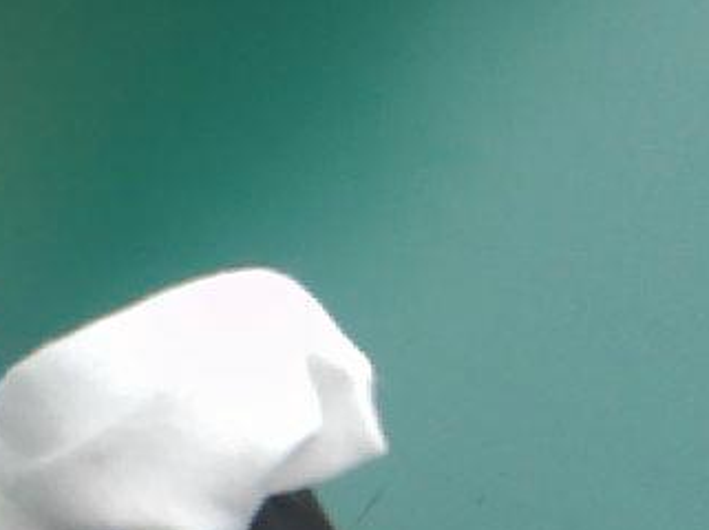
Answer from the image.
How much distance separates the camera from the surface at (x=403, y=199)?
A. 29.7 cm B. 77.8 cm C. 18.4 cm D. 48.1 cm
D
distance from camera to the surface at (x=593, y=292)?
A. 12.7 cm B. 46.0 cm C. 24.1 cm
B
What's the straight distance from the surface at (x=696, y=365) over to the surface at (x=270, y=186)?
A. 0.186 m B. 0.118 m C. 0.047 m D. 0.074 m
A
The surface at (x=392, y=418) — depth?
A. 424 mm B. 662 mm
A
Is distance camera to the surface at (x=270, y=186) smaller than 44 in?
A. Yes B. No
A
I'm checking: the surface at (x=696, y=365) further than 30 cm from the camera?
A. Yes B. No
A
